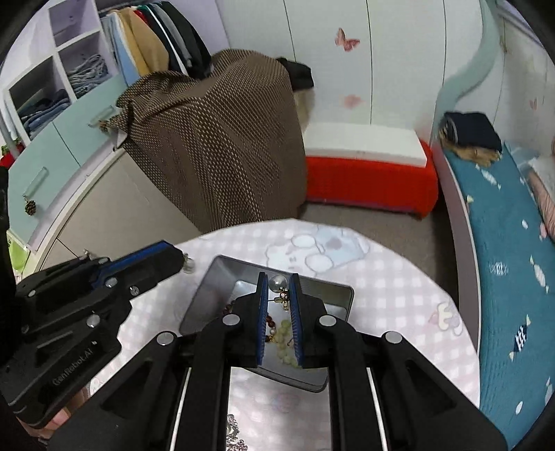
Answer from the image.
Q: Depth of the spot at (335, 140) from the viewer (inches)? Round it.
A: Along the camera's viewing axis, the spot at (335, 140) is 39 in out.
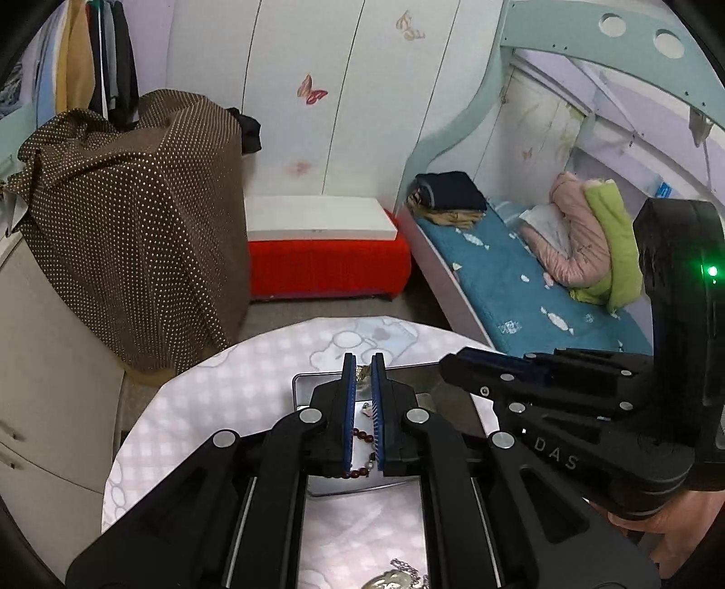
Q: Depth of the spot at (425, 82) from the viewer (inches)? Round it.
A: Along the camera's viewing axis, the spot at (425, 82) is 37 in out.
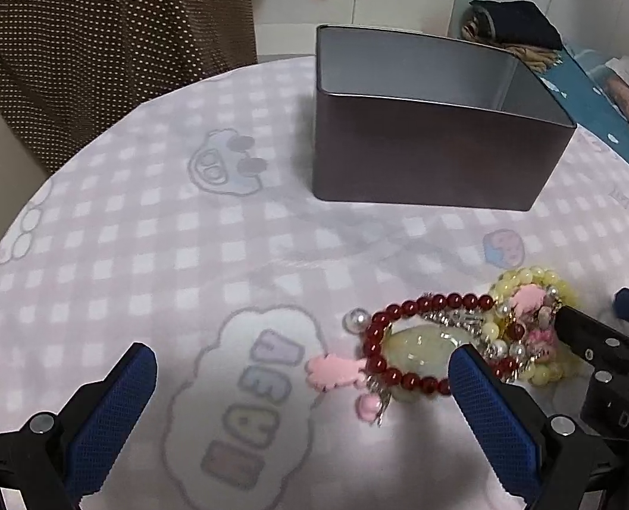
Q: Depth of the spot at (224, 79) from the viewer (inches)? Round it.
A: Along the camera's viewing axis, the spot at (224, 79) is 11 in out.
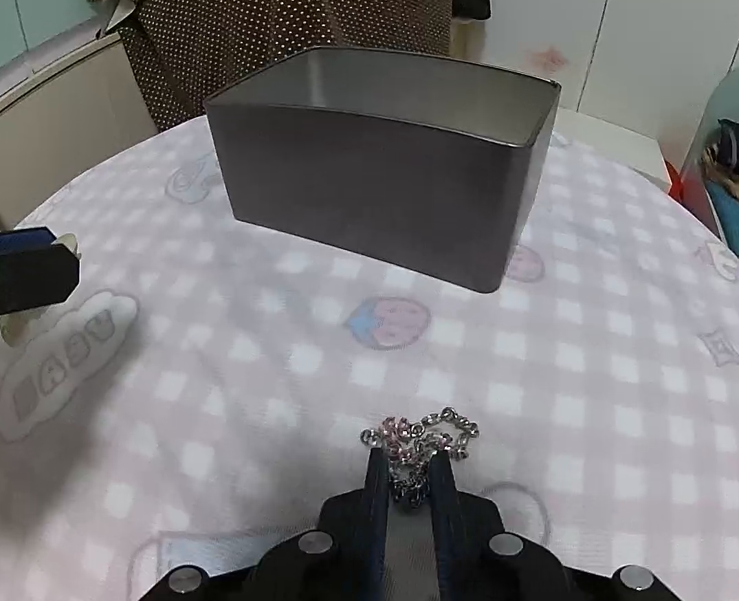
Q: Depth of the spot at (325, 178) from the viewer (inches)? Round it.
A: Along the camera's viewing axis, the spot at (325, 178) is 7 in out.
